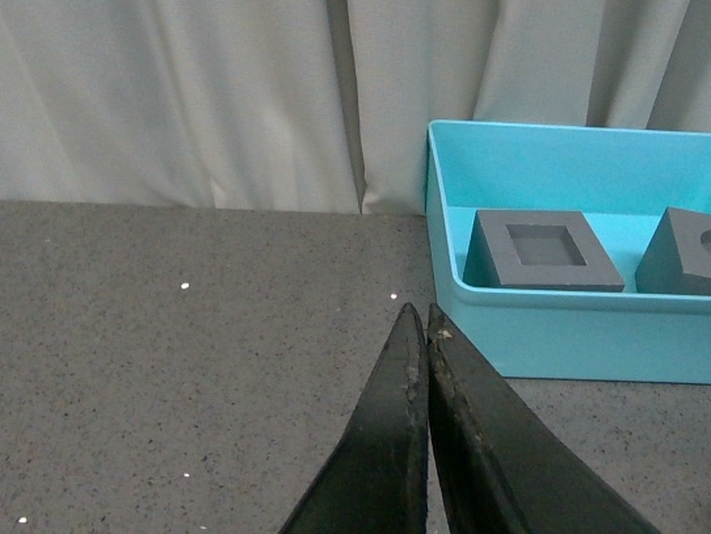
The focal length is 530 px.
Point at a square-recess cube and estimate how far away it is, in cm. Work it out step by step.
Pixel: (518, 248)
Opposite edges: (469, 248), (605, 251)
Size in the image = √((605 − 469)² + (251 − 248)²) = 136 px
Actual size ≈ 10.2 cm
Distance = focal length × actual size ÷ size in the image = 530 × 10.2 ÷ 136 = 39.8 cm
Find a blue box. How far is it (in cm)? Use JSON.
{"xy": [466, 165], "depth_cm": 53.9}
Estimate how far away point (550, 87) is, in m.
0.49
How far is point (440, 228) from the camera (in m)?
0.41
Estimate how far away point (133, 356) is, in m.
0.40
